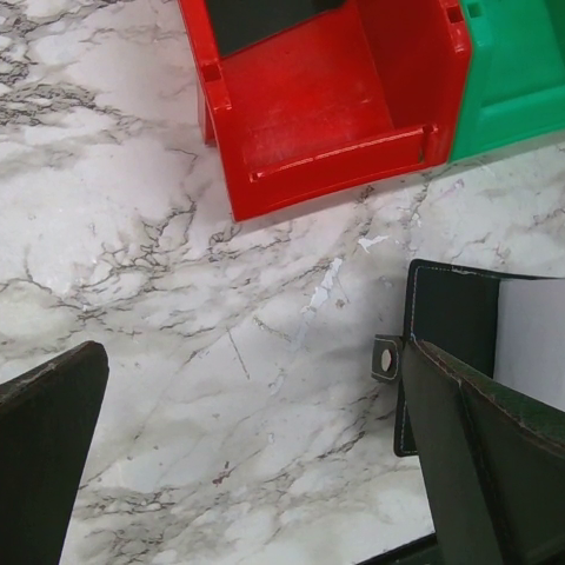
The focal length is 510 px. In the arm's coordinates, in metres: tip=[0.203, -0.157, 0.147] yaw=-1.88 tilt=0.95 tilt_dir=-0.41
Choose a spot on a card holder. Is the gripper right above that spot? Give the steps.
Card holder: pixel (451, 294)
Where the gripper would land: (230, 338)
Offset right in the image ≈ 0.116 m
Offset up in the image ≈ 0.024 m
Image right, in the arm's axes = (cos(yaw), sin(yaw)) = (cos(-1.88), sin(-1.88)) = (-0.304, -0.953)
Image up, in the arm's axes = (-sin(yaw), cos(yaw)) = (0.953, -0.304)
Move = offset right * image right + offset up * image up = 0.116 * (-0.304, -0.953) + 0.024 * (0.953, -0.304) = (-0.012, -0.118) m
Goal = tip + move = (0.203, -0.157) + (-0.012, -0.118) = (0.191, -0.275) m
Distance to move = sqrt((-0.012)^2 + (-0.118)^2) = 0.119 m
Lined up (within 0.02 m)? 0.119 >= 0.02, so no
